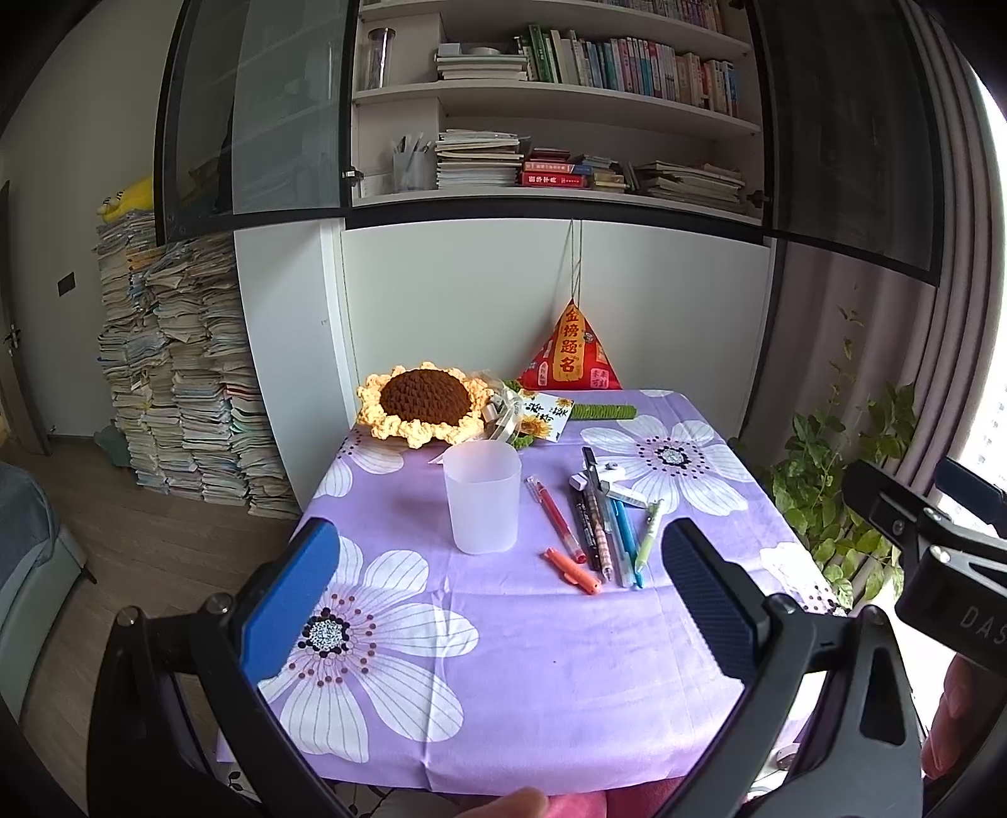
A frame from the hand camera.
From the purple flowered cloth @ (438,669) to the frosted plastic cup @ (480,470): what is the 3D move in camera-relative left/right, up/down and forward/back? Right 2.8 cm, up 14.6 cm and forward 12.7 cm.
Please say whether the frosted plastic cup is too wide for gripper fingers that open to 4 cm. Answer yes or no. Yes.
